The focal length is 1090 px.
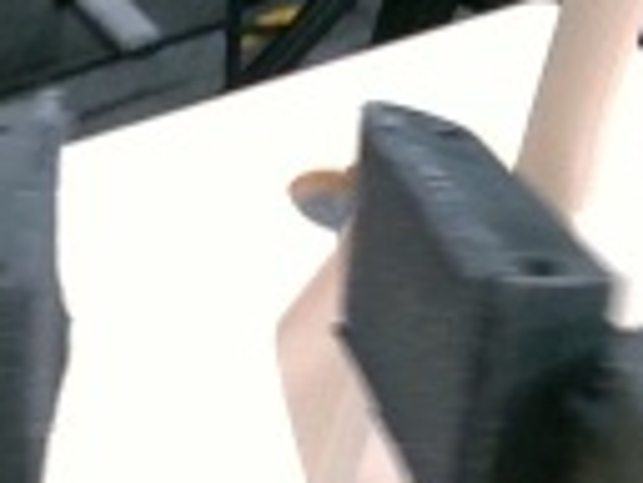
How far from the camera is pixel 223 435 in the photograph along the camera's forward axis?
38.8cm

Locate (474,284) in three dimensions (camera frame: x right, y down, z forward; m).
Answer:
(0.011, 0.003, 0.084)

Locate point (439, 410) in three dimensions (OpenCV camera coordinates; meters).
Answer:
(0.009, 0.014, 0.091)

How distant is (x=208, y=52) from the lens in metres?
1.731

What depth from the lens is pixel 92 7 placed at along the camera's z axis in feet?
5.542

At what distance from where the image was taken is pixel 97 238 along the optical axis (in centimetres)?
44.5

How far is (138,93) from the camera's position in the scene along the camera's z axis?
5.300 feet

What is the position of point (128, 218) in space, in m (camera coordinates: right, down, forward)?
(-0.083, -0.010, 0.458)

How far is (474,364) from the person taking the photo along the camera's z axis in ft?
0.281

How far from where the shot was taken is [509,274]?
84mm

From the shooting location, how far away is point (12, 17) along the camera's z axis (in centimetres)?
167.9

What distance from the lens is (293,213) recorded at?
0.485 m

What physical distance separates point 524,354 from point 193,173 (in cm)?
41.4
